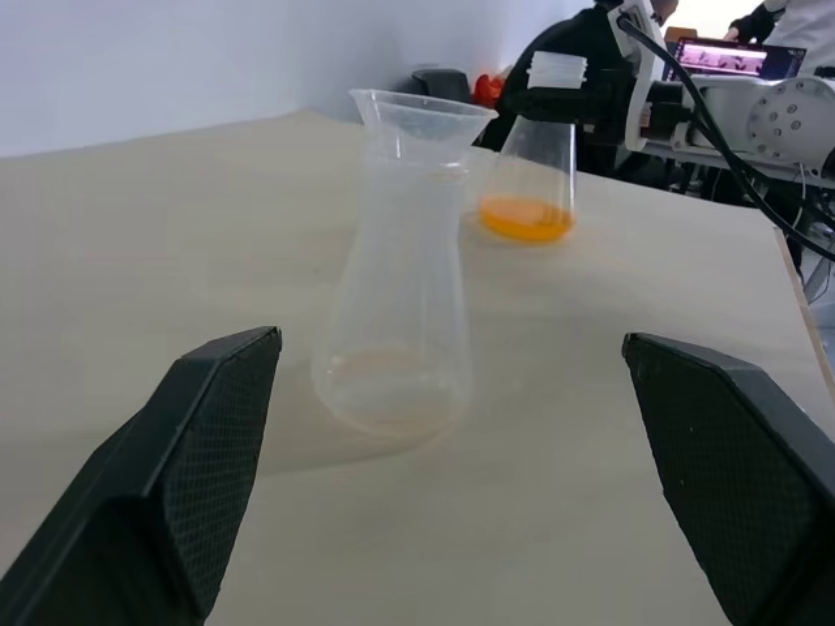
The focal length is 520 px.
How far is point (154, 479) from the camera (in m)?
0.056
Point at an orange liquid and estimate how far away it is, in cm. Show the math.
Position in the image: (535, 221)
Edges: (478, 211), (571, 226)
Size in the image = √((571 − 478)² + (226 − 211)²) = 94 px
Real size ≈ 8.1 cm
Distance = focal length × real size / size in the image = 520 × 8.1 / 94 = 44.8 cm
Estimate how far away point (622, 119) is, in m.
0.362
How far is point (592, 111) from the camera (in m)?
0.368
